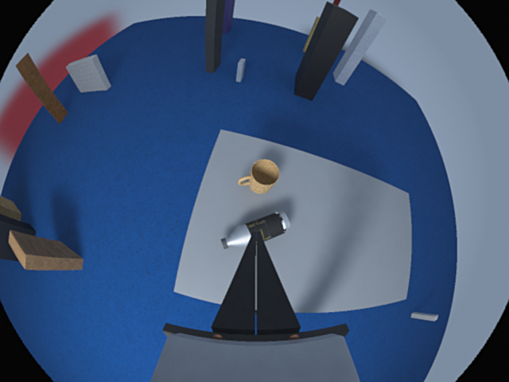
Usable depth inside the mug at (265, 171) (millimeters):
79
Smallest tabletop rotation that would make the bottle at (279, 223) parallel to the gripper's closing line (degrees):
22
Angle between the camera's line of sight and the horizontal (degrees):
69
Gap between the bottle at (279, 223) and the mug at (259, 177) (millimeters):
71
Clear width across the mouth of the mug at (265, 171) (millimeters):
80
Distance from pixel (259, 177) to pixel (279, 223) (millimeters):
176
